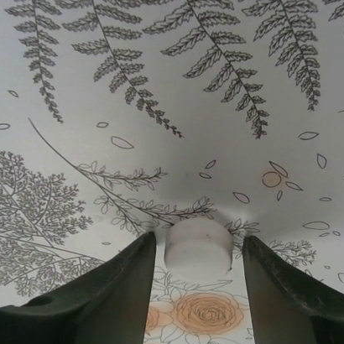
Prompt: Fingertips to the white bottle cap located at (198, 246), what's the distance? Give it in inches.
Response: 0.4 inches

